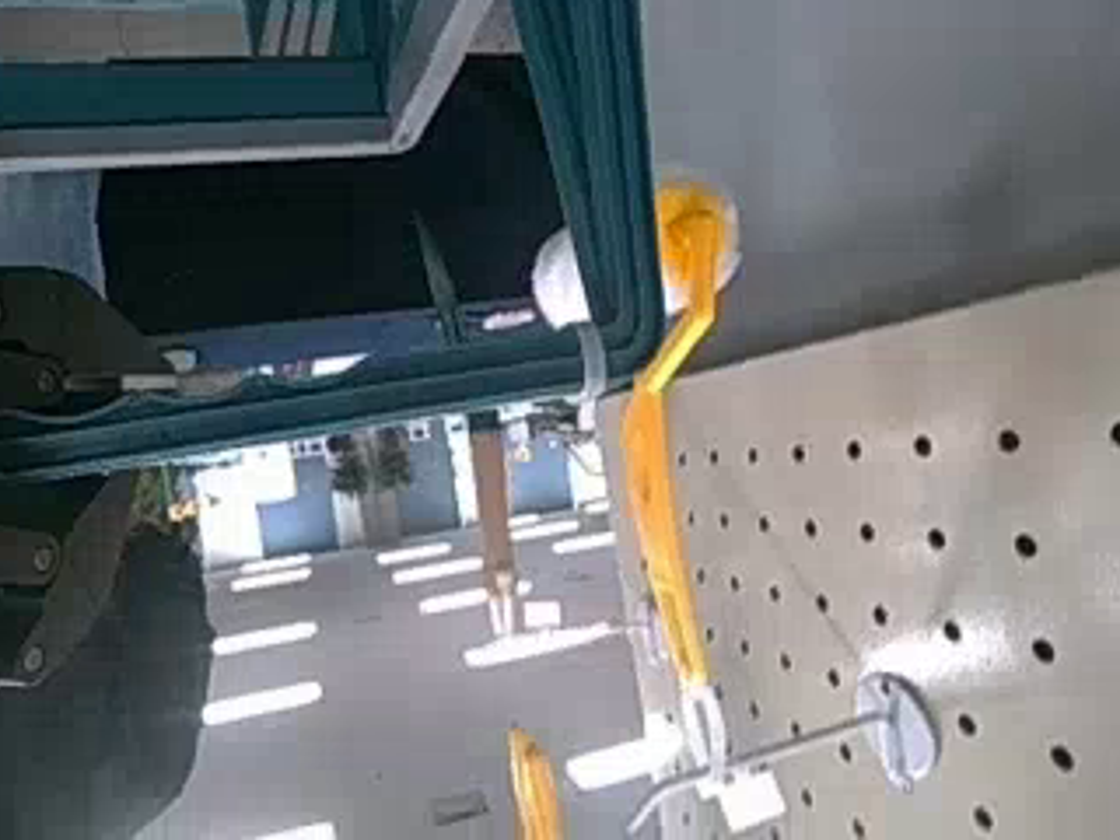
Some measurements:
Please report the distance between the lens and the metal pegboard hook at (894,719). 25.4 cm
